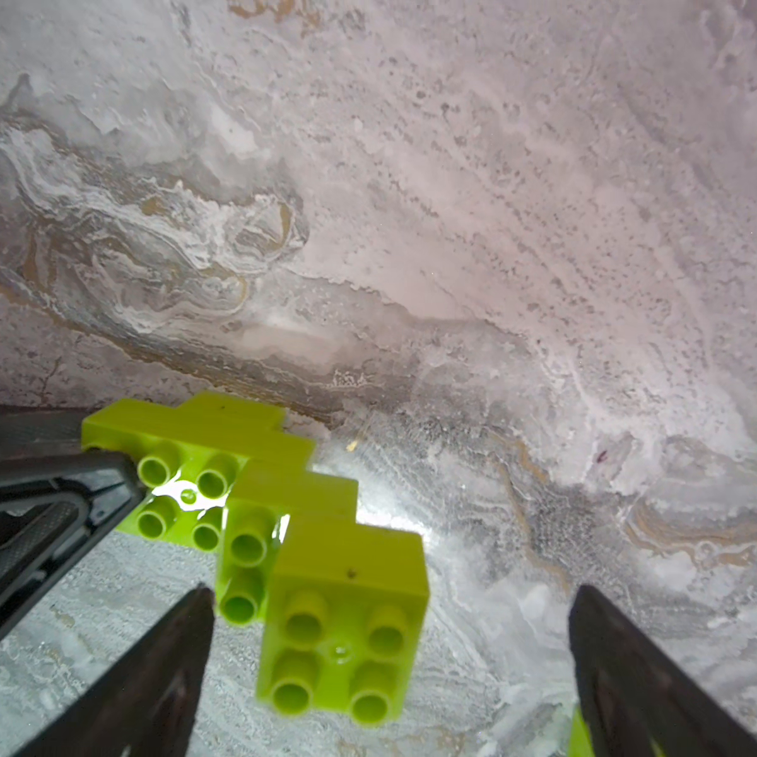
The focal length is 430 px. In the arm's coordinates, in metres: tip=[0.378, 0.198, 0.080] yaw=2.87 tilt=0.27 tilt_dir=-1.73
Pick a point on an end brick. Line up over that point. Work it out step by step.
End brick: pixel (345, 616)
Going straight down, the gripper lands at: (387, 612)
Gap right in the picture: about -0.008 m
Gap up in the picture: about 0.008 m
Picture right, in the arm's axes = (cos(yaw), sin(yaw)) = (cos(2.87), sin(2.87)) = (-0.963, 0.268)
Picture up, in the arm's axes = (-sin(yaw), cos(yaw)) = (-0.268, -0.963)
Move = gap right * picture right + gap up * picture up = -0.008 * (-0.963, 0.268) + 0.008 * (-0.268, -0.963) = (0.006, -0.010) m
Target = tip + move = (0.378, 0.198) + (0.006, -0.010) = (0.384, 0.188) m
Distance to move = sqrt(0.006^2 + (-0.010)^2) = 0.012 m
Lined up before moving (within 0.02 m)? 0.012 < 0.02, so yes
